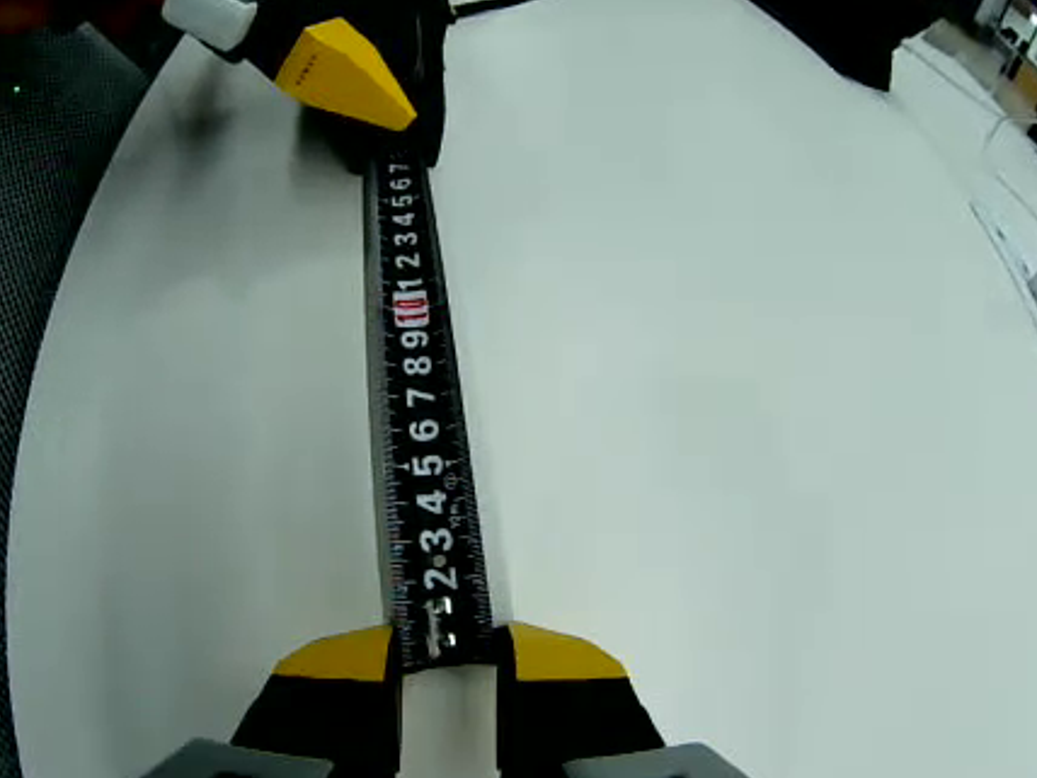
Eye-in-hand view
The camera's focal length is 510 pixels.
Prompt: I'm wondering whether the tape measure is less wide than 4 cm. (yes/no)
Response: Yes

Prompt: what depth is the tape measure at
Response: 11.7 cm

